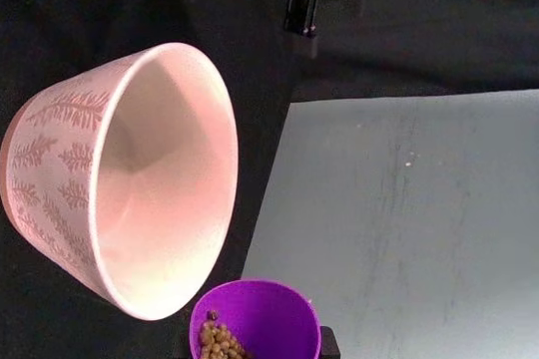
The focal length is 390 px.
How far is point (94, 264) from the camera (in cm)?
14.8
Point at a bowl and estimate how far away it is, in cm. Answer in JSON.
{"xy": [231, 160], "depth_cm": 25.1}
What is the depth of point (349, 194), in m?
0.809
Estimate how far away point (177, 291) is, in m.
0.215
